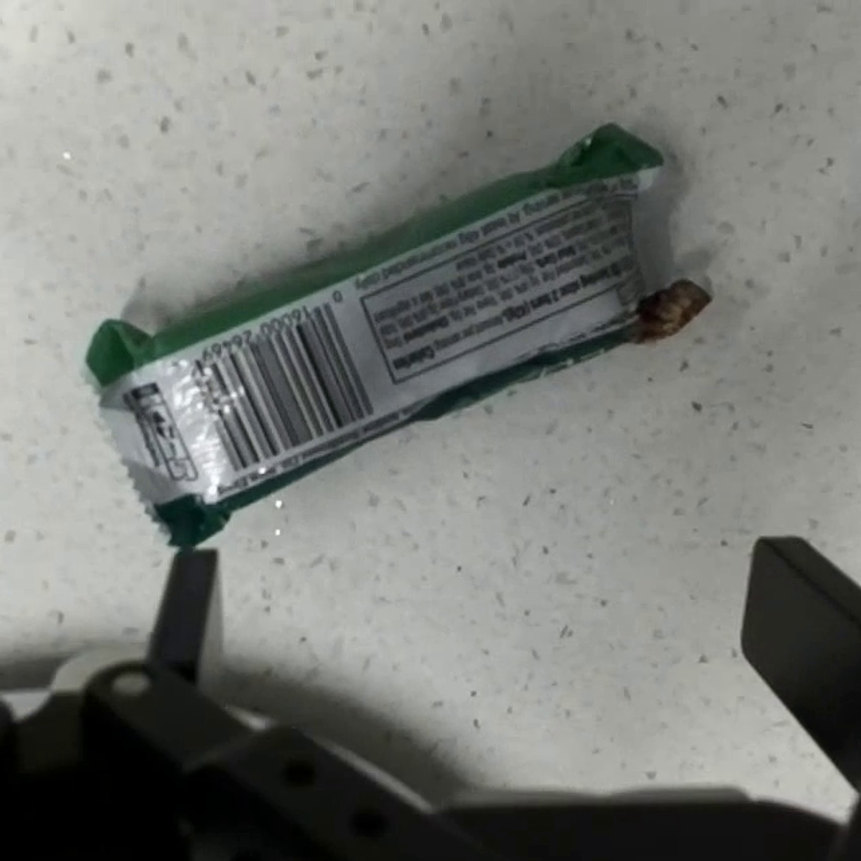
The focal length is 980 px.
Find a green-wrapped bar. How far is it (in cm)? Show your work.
Location: (387, 330)
Opposite edges: (114, 447), (640, 242)
Size in pixels = √((640 − 114)² + (447 − 242)²) = 565 px
True size ≈ 12.3 cm
Distance = focal length × true size / size in pixels = 980 × 12.3 / 565 = 21.3 cm
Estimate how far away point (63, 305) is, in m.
0.219
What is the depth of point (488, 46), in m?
0.209
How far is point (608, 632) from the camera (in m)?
0.253
